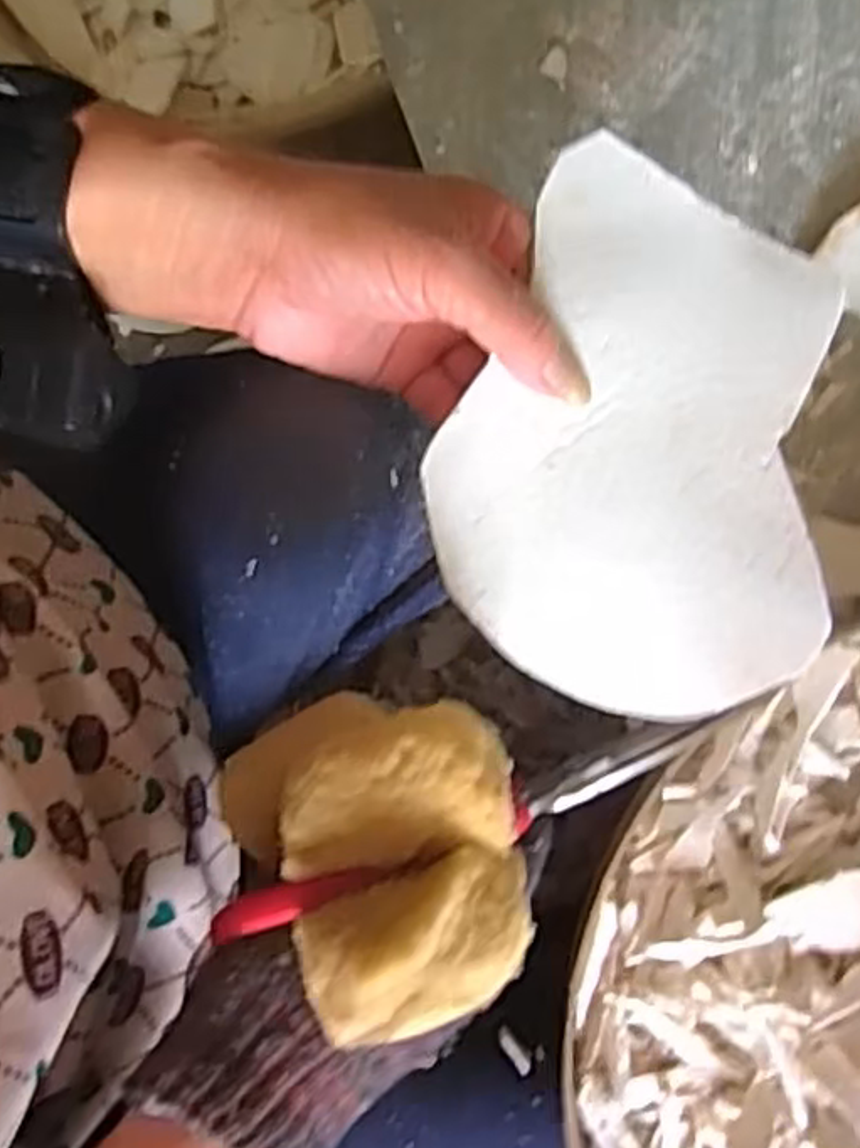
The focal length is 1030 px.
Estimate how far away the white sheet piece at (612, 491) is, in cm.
32.9
